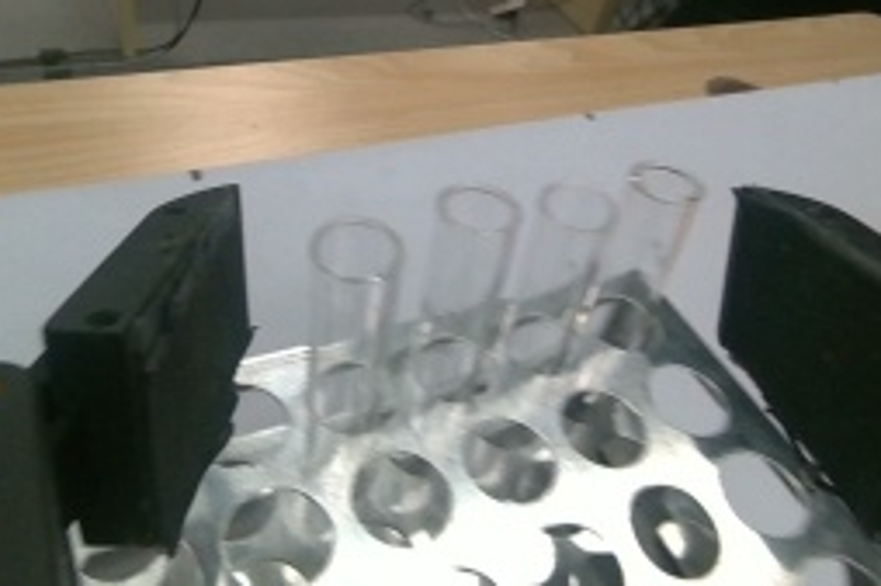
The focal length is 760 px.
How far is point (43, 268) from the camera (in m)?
0.25
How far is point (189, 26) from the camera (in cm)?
164.0
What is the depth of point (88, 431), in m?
0.07
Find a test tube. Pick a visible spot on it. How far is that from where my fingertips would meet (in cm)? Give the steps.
Where the fingertips would meet: at (475, 238), depth ≈ 11.2 cm
Test tube: at (574, 206), depth ≈ 14.5 cm
Ahead = object depth - fingertip depth = 14.5 - 11.2 = 3.3 cm
Right of the fingertips ≈ 2.2 cm
Down from the fingertips ≈ -0.6 cm
Distance = √(ahead² + right² + down²) = √(3.3² + 2.2² + (-0.6)²) = 4.0 cm
